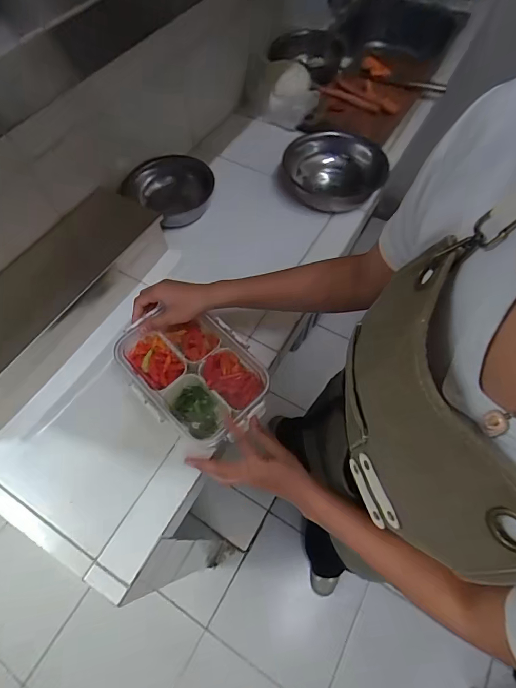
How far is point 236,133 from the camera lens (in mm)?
1072

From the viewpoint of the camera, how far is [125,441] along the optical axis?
566 mm

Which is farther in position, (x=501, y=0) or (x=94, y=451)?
(x=501, y=0)

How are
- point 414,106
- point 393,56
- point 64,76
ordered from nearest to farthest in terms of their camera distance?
point 64,76 < point 414,106 < point 393,56

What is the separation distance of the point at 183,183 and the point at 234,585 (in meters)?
1.25

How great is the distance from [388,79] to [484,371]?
1066 mm

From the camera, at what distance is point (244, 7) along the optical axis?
84.2 centimetres

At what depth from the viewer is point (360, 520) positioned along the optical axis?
43.6 cm

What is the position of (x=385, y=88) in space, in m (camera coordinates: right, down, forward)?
(0.339, -0.675, 0.958)

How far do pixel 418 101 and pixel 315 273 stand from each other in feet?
2.58

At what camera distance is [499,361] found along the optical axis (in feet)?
0.73

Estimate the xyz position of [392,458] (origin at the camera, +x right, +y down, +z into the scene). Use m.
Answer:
(0.110, 0.093, 0.295)

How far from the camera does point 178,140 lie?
4.176 ft

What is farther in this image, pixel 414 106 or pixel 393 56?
pixel 393 56

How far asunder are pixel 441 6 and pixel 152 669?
7.905ft

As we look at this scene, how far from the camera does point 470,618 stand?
358 mm

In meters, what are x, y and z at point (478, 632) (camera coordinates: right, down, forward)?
(0.215, 0.281, 0.353)

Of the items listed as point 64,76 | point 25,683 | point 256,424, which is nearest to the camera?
point 64,76

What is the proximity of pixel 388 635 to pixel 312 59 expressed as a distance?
176.5cm

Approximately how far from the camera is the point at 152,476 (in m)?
0.54

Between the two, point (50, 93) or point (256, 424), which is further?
point (256, 424)

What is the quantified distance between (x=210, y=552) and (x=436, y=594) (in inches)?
41.53

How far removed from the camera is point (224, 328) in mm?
570
